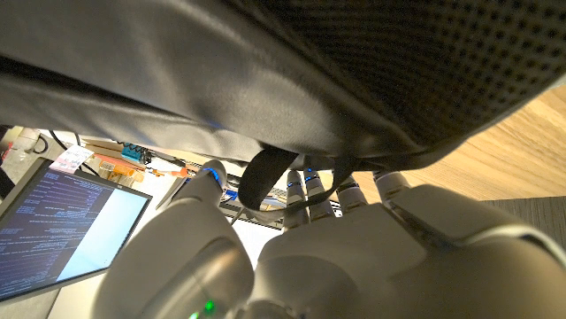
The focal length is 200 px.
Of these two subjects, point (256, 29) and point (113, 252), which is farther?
point (113, 252)

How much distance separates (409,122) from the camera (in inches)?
3.28

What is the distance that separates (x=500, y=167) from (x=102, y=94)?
1.177 feet

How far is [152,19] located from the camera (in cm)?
6.2

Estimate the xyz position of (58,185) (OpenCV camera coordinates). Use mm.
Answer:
(-635, 42, 553)

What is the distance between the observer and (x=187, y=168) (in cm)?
86.5

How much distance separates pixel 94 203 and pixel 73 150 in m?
0.24

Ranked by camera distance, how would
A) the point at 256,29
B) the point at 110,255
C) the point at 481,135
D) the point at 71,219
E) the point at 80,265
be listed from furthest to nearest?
1. the point at 110,255
2. the point at 80,265
3. the point at 71,219
4. the point at 481,135
5. the point at 256,29

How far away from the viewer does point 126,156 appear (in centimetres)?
69.9

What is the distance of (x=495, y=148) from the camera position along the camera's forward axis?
18.4 centimetres

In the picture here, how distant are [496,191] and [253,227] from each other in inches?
74.62

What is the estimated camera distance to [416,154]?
8.5 cm

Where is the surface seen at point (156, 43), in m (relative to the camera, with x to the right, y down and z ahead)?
(-0.044, -0.039, 0.067)

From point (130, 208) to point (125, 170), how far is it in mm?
555

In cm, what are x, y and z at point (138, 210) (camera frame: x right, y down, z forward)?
(-74.4, 19.2, 100.2)

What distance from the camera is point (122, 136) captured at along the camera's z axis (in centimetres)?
14.9

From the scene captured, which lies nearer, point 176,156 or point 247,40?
point 247,40

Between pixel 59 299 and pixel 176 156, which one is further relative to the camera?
pixel 59 299

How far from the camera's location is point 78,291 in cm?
168.9

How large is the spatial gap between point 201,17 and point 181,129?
0.10m

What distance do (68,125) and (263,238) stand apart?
1.98m

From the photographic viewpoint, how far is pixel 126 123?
0.13m

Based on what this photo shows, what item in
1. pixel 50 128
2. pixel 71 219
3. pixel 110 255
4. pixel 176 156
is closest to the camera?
pixel 50 128
